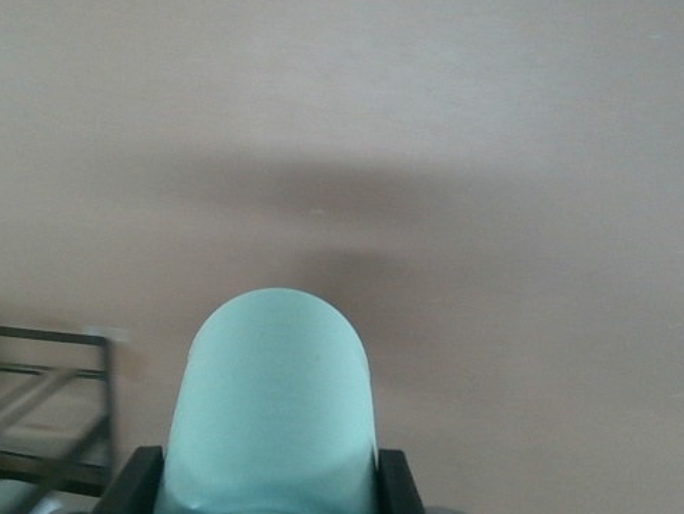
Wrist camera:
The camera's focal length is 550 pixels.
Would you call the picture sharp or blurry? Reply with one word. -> Blurry
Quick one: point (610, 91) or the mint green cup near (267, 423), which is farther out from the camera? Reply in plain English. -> The more distant is point (610, 91).
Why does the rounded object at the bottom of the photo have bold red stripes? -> It doesn't have red stripes; it's a plain pale mint colour.
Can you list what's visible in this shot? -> There is a pale mint rounded object between two dark gripper fingers, a dark frame at the lower left, and a plain greyish-beige surface with soft shadows.
